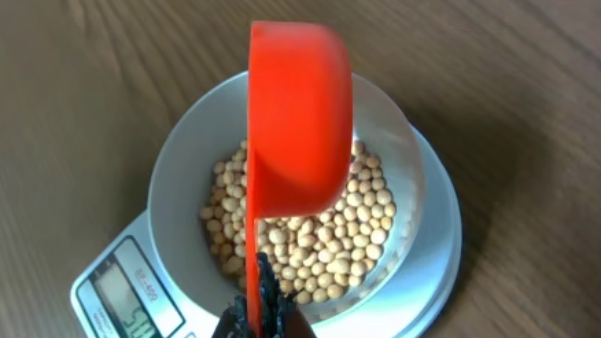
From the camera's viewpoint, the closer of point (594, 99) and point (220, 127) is point (220, 127).
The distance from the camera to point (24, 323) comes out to 11.2 inches.
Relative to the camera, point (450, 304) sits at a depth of 9.2 inches.
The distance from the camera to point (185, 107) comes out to 12.5 inches.
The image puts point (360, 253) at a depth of 8.2 inches.
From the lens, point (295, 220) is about 8.4 inches away.
